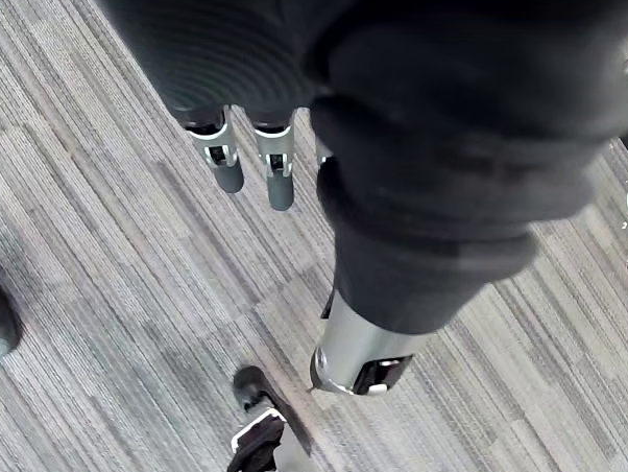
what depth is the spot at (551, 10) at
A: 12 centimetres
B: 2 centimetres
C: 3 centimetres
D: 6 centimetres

D: 6 centimetres

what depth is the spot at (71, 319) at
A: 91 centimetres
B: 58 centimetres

B: 58 centimetres

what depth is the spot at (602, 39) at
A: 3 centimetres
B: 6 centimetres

B: 6 centimetres

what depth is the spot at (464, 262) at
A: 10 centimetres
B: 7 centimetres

B: 7 centimetres

